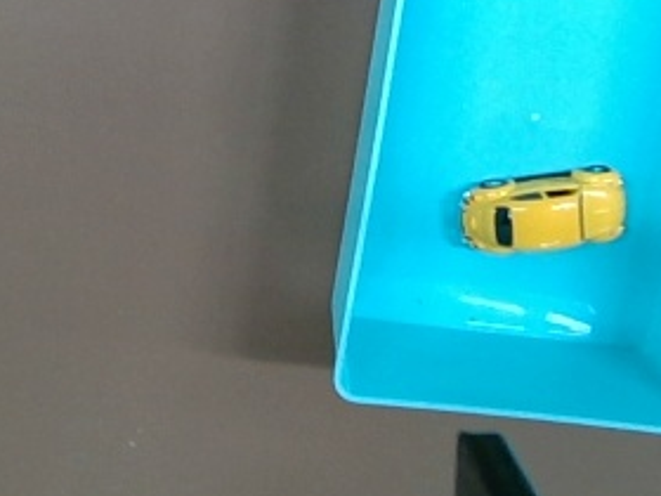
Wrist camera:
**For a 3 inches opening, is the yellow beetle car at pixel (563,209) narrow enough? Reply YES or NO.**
YES

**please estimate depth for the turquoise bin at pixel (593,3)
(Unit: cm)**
58.3 centimetres

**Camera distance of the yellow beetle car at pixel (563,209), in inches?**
22.7 inches

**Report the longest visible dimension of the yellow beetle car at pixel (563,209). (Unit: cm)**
10.5 centimetres

